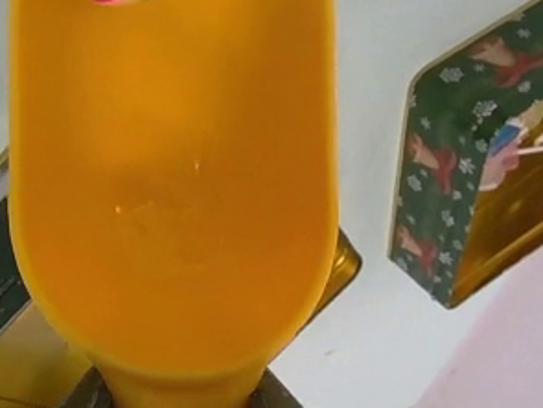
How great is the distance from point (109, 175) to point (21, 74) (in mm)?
21

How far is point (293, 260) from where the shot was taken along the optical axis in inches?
4.55

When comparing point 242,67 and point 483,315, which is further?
point 483,315

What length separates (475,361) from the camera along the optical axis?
2.545 ft

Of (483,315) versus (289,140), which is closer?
(289,140)

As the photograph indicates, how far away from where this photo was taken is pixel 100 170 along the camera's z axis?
0.383 ft

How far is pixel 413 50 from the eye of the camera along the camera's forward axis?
14.86 inches

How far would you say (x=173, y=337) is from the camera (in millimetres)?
109

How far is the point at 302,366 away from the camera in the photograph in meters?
0.540

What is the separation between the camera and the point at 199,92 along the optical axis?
12.1cm

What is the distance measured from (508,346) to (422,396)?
129mm

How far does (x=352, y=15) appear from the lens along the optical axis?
33.2cm

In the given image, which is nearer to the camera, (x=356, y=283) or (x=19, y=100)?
(x=19, y=100)

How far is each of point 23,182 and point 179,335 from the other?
3.5 cm

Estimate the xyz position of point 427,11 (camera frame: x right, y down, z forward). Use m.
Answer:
(0.073, -0.091, 0.366)

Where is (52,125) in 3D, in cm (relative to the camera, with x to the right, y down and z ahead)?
(-3.5, -1.3, 11.5)

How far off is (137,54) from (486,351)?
28.03 inches

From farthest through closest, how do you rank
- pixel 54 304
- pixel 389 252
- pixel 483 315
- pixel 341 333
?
pixel 483 315
pixel 341 333
pixel 389 252
pixel 54 304

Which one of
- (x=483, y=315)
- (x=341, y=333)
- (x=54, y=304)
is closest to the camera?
(x=54, y=304)

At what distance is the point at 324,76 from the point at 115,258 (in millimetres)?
45

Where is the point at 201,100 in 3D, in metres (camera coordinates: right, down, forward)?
(-0.012, -0.017, 0.121)

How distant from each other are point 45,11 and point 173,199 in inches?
1.45

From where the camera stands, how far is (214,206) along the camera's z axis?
11.8 centimetres
